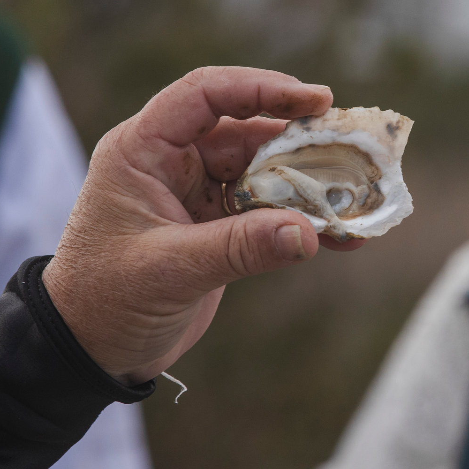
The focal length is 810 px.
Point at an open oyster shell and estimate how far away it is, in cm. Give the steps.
Pixel: (334, 172)
Endpoints: (237, 182), (399, 167)
Apparent size = √((399 − 237)² + (182 − 167)²) = 163 px
Actual size ≈ 7.2 cm
Depth = focal length × actual size ÷ apparent size = 810 × 7.2 ÷ 163 = 35.8 cm
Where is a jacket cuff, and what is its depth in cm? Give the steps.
Pixel: (66, 337)
Endpoints: (17, 271), (124, 402)
Apparent size = √((124 − 17)² + (402 − 271)²) = 169 px
Actual size ≈ 6.6 cm
Depth = focal length × actual size ÷ apparent size = 810 × 6.6 ÷ 169 = 31.6 cm
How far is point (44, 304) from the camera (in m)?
0.314
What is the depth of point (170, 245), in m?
0.301
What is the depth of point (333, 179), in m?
0.371
